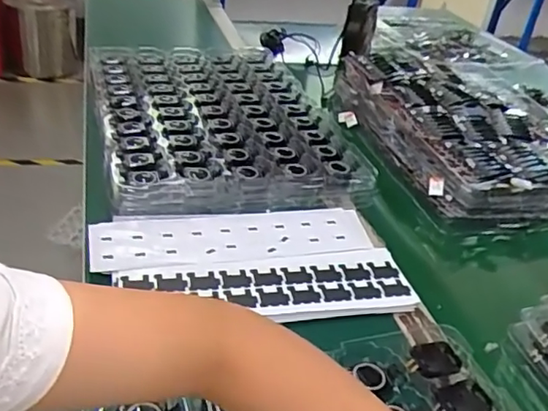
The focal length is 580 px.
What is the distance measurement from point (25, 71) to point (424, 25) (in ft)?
6.12

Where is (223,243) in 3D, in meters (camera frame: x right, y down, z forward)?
(-0.055, 0.041, 0.629)

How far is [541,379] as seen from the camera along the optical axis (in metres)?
0.54

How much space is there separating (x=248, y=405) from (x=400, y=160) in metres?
0.60

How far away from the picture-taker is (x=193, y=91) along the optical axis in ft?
2.93

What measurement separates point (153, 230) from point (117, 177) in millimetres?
88

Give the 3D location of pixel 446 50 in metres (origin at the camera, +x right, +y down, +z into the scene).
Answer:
(0.407, -0.368, 1.369)

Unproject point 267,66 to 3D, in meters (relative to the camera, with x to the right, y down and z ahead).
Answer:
(-0.012, -0.238, 0.994)

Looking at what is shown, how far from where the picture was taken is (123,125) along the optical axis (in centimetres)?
77.0

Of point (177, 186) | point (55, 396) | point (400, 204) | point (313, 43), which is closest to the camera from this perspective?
point (55, 396)

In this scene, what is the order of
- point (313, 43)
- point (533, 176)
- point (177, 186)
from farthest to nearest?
point (313, 43) > point (533, 176) > point (177, 186)

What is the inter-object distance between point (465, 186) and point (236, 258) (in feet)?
1.04

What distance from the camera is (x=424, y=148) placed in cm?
82.5

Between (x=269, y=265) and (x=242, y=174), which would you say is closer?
(x=269, y=265)

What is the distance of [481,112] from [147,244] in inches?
22.49

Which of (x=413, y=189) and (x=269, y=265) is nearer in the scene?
(x=269, y=265)

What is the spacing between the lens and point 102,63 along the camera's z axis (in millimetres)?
931

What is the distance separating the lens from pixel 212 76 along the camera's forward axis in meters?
0.91

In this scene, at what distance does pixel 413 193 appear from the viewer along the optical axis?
0.81m

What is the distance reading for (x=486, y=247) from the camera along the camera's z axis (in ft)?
2.54

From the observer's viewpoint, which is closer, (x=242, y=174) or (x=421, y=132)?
(x=242, y=174)

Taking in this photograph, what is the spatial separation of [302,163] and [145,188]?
0.21 m

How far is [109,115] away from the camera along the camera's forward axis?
787 mm
